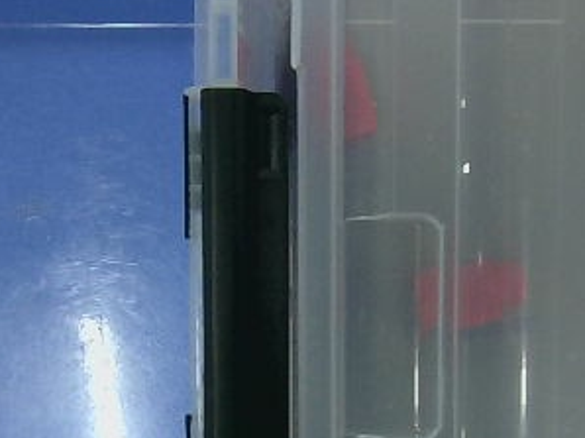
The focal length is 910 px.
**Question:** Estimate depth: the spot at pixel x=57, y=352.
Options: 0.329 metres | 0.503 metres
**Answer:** 0.503 metres

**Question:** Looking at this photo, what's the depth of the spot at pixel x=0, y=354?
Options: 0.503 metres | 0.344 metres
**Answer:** 0.503 metres

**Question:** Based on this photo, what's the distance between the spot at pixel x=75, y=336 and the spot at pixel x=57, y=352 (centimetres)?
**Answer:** 1.3 centimetres

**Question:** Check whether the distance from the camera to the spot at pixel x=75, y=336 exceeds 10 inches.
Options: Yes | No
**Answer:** Yes

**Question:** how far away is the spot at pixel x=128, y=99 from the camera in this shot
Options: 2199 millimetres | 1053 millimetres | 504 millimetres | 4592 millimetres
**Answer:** 504 millimetres

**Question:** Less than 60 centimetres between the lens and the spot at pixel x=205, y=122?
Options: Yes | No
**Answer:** Yes

